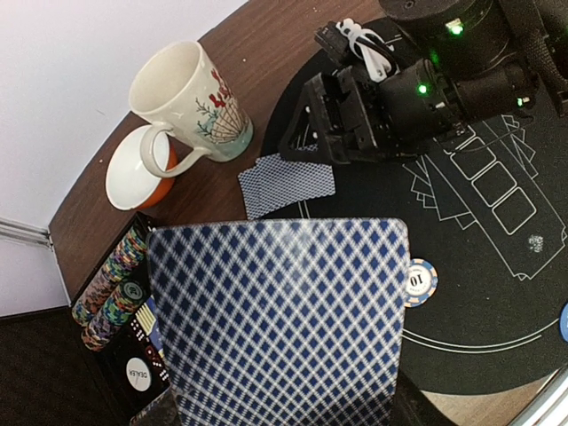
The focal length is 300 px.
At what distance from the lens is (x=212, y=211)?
35.5 cm

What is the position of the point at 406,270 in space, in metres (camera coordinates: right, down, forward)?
(0.027, 0.012, 0.067)

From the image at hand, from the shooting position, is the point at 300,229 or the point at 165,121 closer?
the point at 300,229

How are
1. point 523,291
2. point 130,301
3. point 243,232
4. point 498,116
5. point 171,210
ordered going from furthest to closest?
point 171,210
point 130,301
point 498,116
point 523,291
point 243,232

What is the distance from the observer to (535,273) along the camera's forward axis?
0.228m

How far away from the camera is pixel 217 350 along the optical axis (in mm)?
65

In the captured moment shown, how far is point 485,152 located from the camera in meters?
0.270

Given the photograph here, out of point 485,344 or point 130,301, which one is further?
point 130,301

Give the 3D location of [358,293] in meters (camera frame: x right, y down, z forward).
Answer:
(0.015, 0.017, 0.067)

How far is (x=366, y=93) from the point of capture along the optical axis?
19.3cm

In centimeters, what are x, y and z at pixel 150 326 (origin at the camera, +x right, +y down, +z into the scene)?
(-16.9, 12.4, 31.3)

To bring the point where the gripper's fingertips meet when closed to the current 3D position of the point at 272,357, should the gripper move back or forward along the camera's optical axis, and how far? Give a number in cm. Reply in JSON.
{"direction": "back", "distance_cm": 2.7}

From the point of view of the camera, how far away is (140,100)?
26.5 centimetres

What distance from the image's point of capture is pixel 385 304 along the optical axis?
67 mm

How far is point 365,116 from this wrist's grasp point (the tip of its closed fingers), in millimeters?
162

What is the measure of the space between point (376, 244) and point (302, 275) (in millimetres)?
18

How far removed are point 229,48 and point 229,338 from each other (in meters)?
0.481

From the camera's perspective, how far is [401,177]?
0.293 meters

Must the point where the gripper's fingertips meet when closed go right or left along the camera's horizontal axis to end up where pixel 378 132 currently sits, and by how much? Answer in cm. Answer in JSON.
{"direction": "right", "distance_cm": 5.7}

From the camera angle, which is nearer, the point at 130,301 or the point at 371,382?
the point at 371,382

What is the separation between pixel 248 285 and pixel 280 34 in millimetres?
449

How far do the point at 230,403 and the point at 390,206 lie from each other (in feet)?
0.854

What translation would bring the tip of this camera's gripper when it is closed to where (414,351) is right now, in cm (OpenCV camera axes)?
(11.5, 7.2, 15.8)

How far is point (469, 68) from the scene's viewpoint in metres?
0.123

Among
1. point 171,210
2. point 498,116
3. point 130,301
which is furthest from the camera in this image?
point 171,210

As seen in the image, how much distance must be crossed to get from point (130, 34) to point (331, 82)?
396mm
